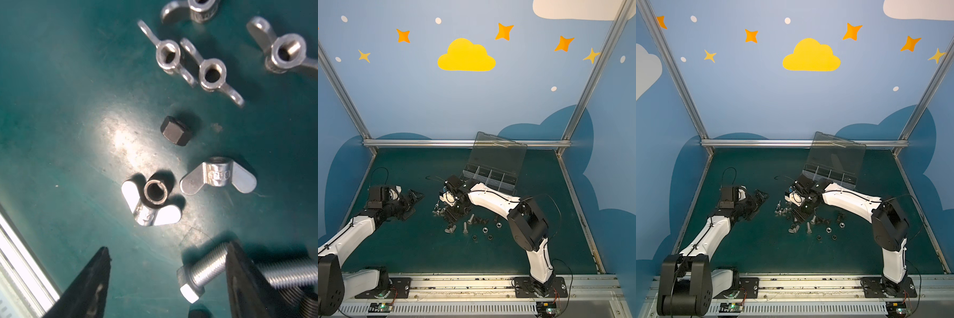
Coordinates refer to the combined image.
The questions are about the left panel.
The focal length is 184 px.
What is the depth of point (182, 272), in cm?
15.5
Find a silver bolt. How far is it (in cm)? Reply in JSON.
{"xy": [205, 267], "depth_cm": 14.6}
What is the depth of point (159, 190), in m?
0.16
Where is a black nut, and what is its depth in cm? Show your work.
Pixel: (176, 130)
Edge pixels: (163, 122), (188, 141)
Size in pixels = sqrt((188 - 163)**2 + (141 - 122)**2) = 31 px
Physical size ~ 2.2 cm
Depth = focal length * physical size / size in pixels = 184 * 2.2 / 31 = 13.1 cm
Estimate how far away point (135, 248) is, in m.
0.18
